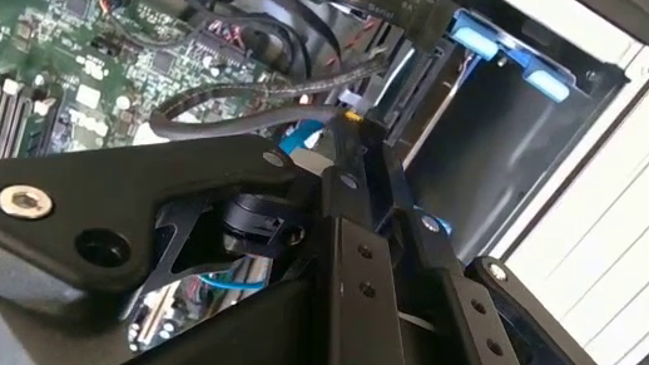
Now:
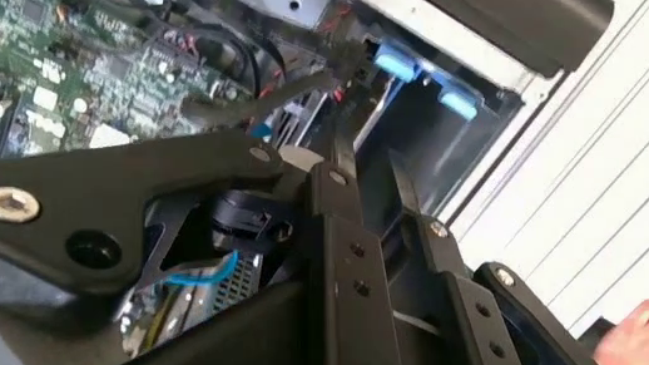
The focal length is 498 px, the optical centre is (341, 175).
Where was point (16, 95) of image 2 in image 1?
[60, 94]
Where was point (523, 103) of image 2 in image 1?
[627, 80]
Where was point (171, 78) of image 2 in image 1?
[215, 72]
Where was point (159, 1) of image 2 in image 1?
out of view
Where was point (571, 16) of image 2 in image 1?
out of view
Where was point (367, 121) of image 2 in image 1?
[439, 107]
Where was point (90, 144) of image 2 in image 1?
[133, 143]
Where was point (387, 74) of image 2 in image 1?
[464, 53]
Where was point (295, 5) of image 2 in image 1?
out of view
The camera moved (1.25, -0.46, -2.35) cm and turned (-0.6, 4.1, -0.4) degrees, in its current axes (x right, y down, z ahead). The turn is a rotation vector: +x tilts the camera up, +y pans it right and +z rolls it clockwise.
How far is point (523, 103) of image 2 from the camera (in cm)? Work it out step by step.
Match in image 1: (627, 80)
Lens distortion: small
With the camera's turn undone = (627, 80) rotated by (0.6, -4.1, 0.4) degrees = (583, 80)
Parallax in x = 583 - 523 = 60 px
Pixels from centre = 583 - 341 = 242 px
Depth = (focal length * move right - pixels from centre * move ahead) / parallax = (498 * 1.25 - 242 * (-2.35)) / 60 = (622.5 - (-568.7)) / 60 = 1191.2 / 60 = 19.9 cm
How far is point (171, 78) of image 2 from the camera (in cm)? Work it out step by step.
Match in image 1: (215, 72)
Lens distortion: small
With the camera's turn undone = (215, 72) rotated by (0.6, -4.1, 0.4) degrees = (177, 63)
Parallax in y = 63 - 78 = -15 px
Pixels from centre = 63 - 175 = -112 px
Depth = (focal length * move down - pixels from centre * move ahead) / parallax = (498 * (-0.46) - (-112) * (-2.35)) / (-15) = (-229.08 - 263.2) / (-15) = -492.28 / (-15) = 32.8 cm
